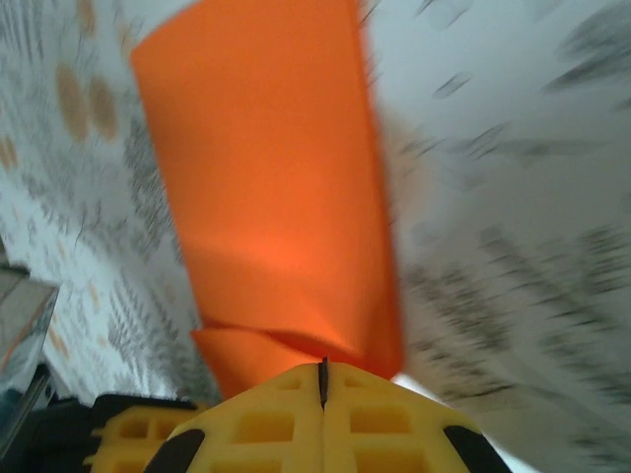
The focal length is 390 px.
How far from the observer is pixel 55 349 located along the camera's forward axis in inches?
17.24

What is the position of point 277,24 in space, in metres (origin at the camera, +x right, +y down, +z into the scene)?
(-0.010, -0.052, 0.093)

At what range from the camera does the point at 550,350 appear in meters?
0.071

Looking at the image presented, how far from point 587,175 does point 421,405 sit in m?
0.048

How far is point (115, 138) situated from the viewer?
17.5cm

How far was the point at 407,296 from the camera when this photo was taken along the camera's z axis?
0.295ft

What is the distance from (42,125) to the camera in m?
0.244

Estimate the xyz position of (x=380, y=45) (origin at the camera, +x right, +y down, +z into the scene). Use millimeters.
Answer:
(13, -39, 78)

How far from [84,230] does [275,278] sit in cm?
18.4

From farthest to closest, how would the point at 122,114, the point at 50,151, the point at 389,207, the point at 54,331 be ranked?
the point at 54,331, the point at 50,151, the point at 122,114, the point at 389,207

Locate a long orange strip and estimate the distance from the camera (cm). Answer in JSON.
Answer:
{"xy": [276, 177], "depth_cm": 10.8}

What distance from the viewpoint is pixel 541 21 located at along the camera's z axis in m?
0.059

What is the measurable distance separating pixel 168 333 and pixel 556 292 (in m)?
0.178

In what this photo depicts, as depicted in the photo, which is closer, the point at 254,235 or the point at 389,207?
the point at 389,207

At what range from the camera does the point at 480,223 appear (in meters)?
0.074

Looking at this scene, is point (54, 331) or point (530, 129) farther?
point (54, 331)

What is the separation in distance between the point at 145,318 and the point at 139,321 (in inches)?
0.41

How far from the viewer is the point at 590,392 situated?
0.069m
